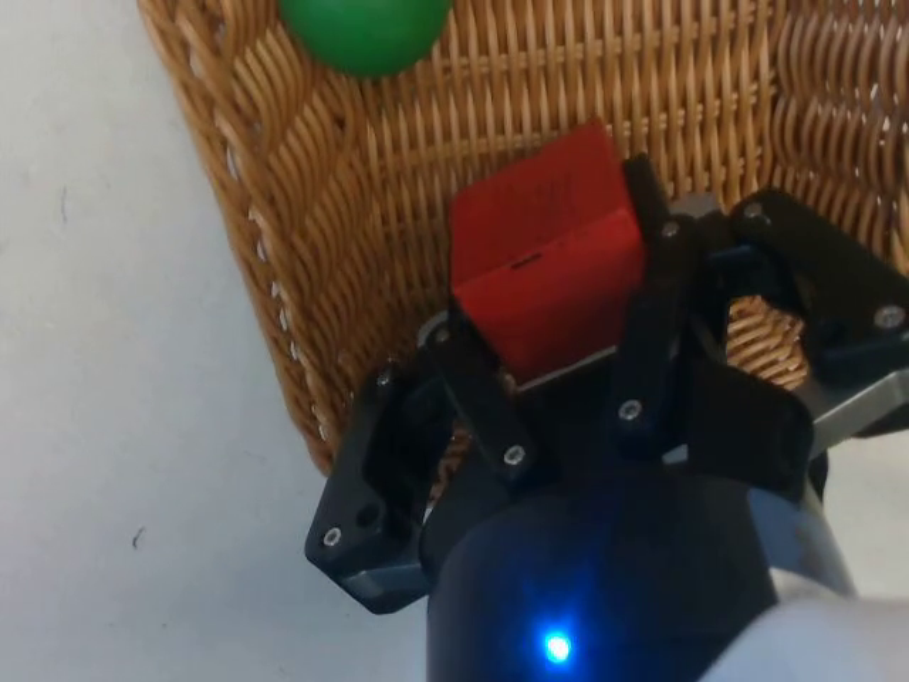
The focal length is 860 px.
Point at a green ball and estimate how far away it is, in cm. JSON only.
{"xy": [367, 39], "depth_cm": 21.0}
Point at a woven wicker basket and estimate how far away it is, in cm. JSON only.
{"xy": [335, 171], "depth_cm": 25.8}
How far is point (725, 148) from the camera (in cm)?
27.7
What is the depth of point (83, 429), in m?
0.357
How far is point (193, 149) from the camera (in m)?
0.281
